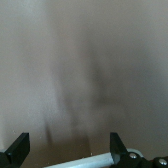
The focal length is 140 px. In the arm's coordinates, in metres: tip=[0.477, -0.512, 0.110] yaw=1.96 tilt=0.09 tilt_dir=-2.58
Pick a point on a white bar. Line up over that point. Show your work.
White bar: pixel (81, 161)
Spot straight below the gripper: (74, 115)
Error right in the image ≈ 0.013 m
Error up in the image ≈ -0.038 m
Image right, in the arm's axes = (cos(yaw), sin(yaw)) = (cos(1.96), sin(1.96)) = (-0.379, 0.925)
Image up, in the arm's axes = (-sin(yaw), cos(yaw)) = (-0.925, -0.379)
Move = error right × image right + error up × image up = 0.013 × (-0.379, 0.925) + (-0.038) × (-0.925, -0.379) = (0.030, 0.026) m
New position = tip + move = (0.477, -0.512) + (0.030, 0.026) = (0.507, -0.486) m
Length of the move = √(0.030² + 0.026²) = 0.040 m
Lined up to begin with (within 0.02 m)? 0.040 ≥ 0.02, so no
